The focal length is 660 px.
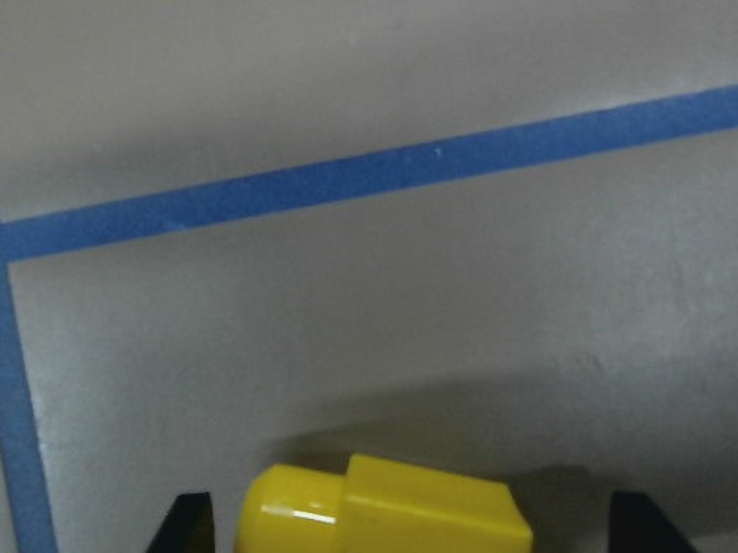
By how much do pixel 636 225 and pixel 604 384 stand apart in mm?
38

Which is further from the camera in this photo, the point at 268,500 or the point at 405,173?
the point at 405,173

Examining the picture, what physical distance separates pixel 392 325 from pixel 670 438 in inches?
2.75

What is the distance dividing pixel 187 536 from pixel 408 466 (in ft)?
0.159

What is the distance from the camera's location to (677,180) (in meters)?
0.154

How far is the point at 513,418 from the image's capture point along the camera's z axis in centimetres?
15.6

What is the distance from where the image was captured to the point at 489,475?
156 mm

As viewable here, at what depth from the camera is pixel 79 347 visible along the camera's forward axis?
161 millimetres

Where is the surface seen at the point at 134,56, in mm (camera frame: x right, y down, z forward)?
(-57, -54, 160)

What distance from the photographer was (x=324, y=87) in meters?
0.158

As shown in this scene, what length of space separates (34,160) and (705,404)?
0.561ft

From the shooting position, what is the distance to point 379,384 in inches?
6.20

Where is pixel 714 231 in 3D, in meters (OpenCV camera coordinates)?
(0.081, -0.011, 0.154)

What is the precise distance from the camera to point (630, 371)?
0.155m

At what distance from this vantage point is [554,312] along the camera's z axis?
15.6 centimetres

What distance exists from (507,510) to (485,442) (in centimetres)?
2.4

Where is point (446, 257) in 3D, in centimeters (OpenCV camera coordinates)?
(1.8, -0.5, 15.7)

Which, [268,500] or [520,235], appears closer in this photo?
[268,500]

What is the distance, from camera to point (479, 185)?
0.513 feet

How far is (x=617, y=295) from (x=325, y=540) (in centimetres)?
8.6
